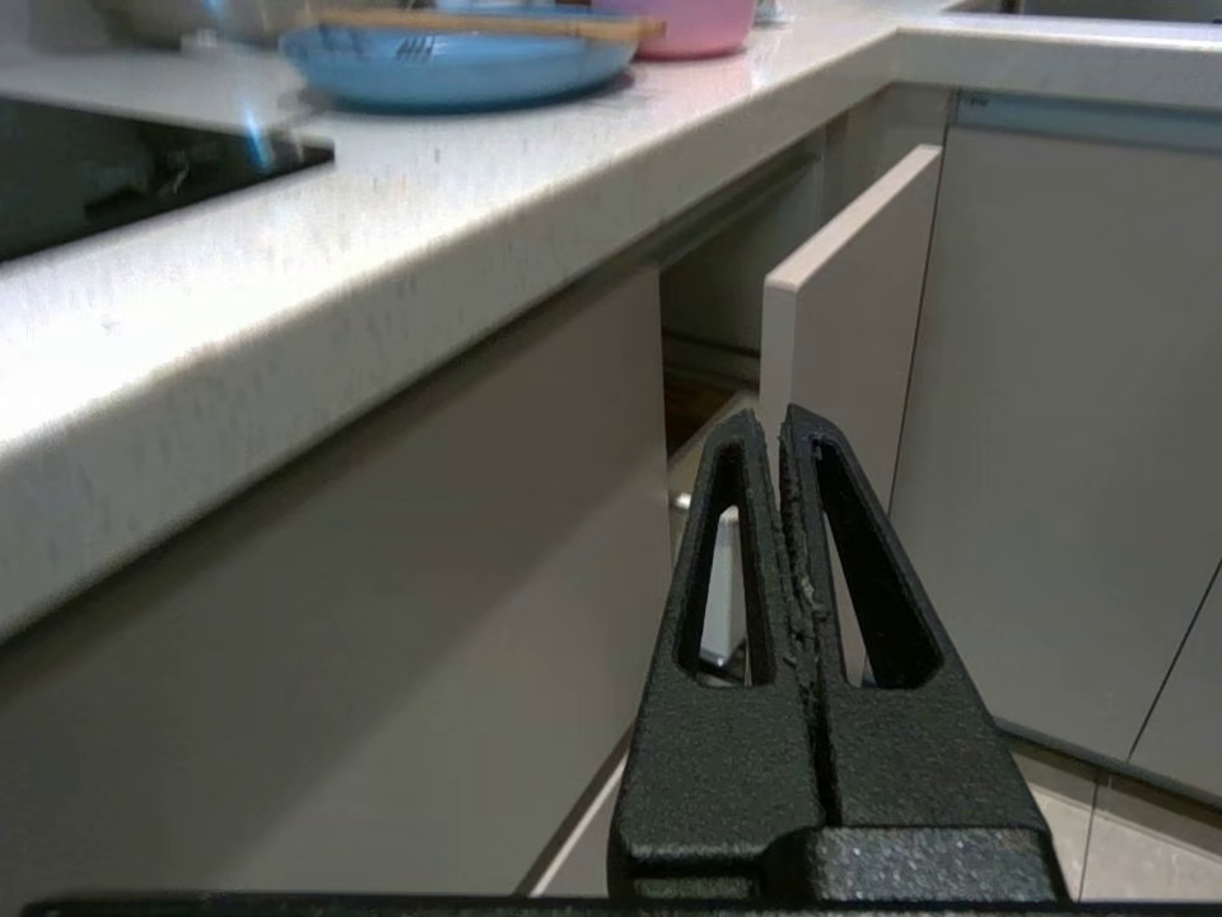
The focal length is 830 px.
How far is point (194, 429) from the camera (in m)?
0.211
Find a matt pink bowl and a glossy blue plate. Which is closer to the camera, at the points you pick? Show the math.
Matt pink bowl: pixel (684, 40), depth ≈ 52.5 cm
Glossy blue plate: pixel (383, 68), depth ≈ 39.4 cm
Compare the depths: 39.4 < 52.5
Closer to the camera: glossy blue plate
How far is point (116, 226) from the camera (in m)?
0.280
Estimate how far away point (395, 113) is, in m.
0.417
